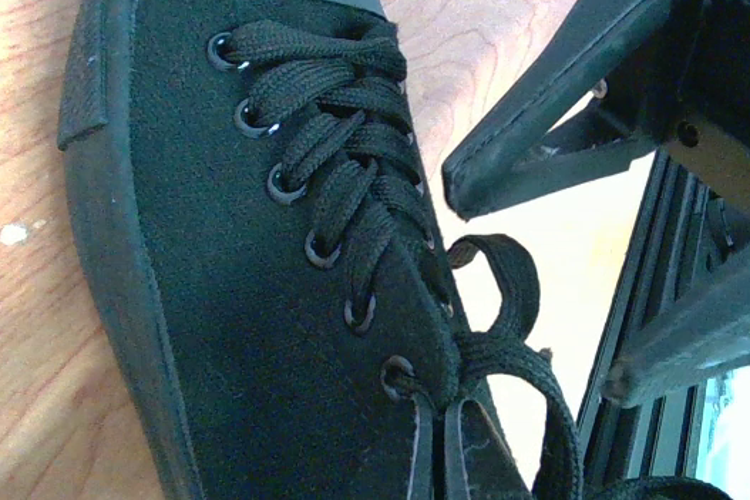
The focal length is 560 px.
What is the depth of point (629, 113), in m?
0.14
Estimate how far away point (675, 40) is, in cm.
12.5
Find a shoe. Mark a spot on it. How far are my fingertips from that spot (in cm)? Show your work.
Where the fingertips would meet: pixel (440, 435), depth: about 9.5 cm
Shoe: pixel (259, 240), depth: about 11.8 cm
Ahead = object depth - fingertip depth = 11.8 - 9.5 = 2.3 cm
Right of the fingertips: about -3.8 cm
Down from the fingertips: about -3.3 cm
Straight-line distance = sqrt(ahead^2 + right^2 + down^2) = sqrt(2.3^2 + (-3.8)^2 + (-3.3)^2) = 5.5 cm
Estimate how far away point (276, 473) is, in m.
0.11
